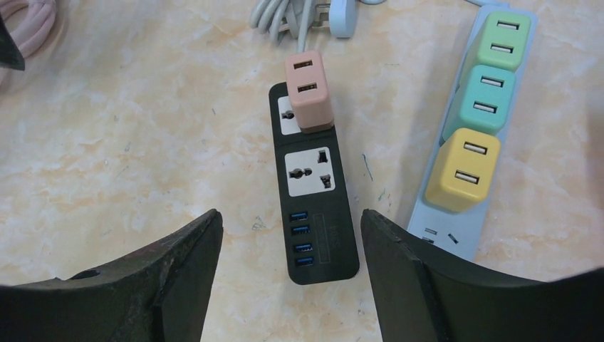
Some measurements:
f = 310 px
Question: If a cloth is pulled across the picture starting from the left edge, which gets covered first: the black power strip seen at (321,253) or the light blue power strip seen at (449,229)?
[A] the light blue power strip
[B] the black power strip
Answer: [B]

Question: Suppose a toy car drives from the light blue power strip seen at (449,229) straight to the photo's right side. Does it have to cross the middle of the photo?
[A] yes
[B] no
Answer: [B]

